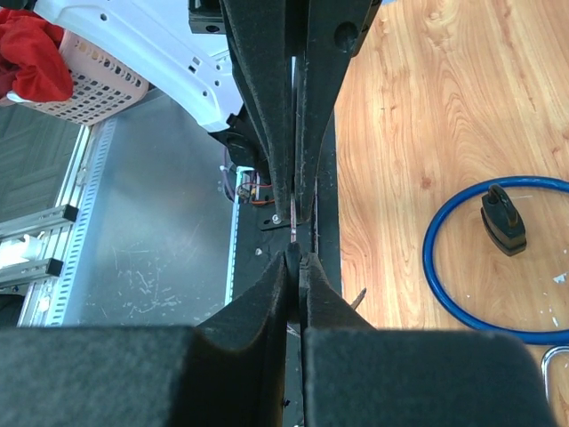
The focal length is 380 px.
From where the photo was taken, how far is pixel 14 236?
841mm

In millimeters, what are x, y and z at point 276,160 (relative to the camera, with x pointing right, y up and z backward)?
(-3, 20, -147)

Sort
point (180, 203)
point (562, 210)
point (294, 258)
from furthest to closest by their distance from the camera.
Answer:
point (180, 203) > point (562, 210) > point (294, 258)

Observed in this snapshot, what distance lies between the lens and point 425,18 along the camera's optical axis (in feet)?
1.844

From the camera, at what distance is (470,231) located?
407 mm

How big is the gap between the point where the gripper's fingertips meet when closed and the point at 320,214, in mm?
372

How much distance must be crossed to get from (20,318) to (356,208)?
2.146 ft

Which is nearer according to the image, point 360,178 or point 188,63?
point 188,63

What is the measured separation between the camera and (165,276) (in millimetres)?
600

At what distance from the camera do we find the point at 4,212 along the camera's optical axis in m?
2.737

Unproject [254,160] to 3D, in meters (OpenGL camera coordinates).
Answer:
(-0.036, 0.065, -0.478)

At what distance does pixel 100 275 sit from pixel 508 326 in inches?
24.32

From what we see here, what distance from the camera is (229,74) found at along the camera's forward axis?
0.421 meters

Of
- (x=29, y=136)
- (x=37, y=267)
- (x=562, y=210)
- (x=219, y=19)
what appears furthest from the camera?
(x=29, y=136)

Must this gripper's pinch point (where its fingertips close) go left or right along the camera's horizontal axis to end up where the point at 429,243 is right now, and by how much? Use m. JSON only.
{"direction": "right", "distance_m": 0.157}

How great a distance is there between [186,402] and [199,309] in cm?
52.9

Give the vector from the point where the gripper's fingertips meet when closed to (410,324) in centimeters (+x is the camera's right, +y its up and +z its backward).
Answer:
(13.0, -10.0, -25.2)

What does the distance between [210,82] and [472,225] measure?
32.5 centimetres

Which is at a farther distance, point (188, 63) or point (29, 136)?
point (29, 136)

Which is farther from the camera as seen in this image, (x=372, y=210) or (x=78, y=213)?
(x=78, y=213)

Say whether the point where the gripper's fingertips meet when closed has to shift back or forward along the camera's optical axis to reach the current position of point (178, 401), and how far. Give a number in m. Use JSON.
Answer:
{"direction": "back", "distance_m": 0.114}

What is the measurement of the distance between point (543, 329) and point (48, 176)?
294.7cm

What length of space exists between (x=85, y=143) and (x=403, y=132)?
711mm

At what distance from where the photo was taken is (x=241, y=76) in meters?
0.139

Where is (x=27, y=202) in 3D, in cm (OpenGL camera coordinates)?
(-168.9, 7.4, -263.9)

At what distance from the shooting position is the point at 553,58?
0.438m

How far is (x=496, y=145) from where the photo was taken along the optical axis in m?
0.432
